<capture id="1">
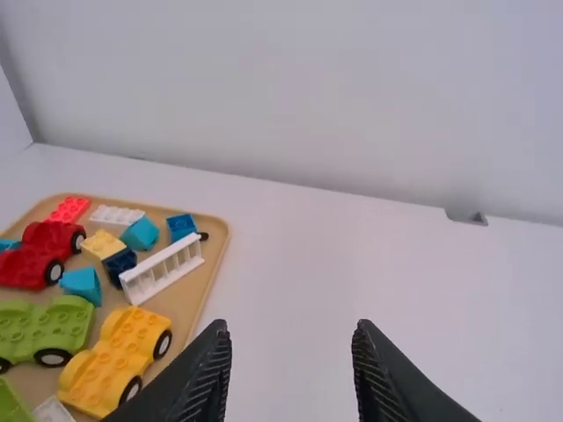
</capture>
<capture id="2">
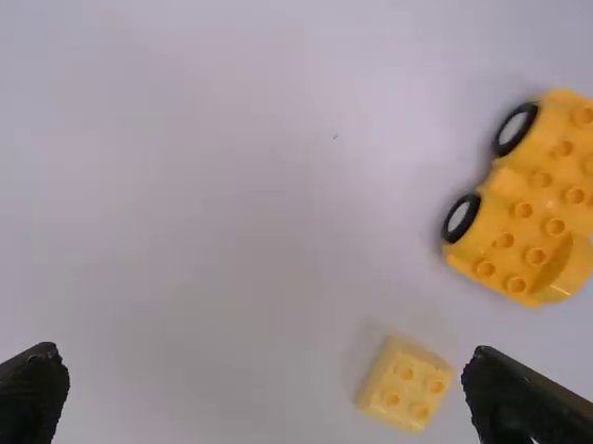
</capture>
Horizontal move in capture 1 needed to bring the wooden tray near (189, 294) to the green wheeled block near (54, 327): left.
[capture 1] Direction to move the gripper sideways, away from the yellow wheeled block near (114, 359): right.
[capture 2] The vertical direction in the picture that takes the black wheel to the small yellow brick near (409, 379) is down.
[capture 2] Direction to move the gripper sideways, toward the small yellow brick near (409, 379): right.
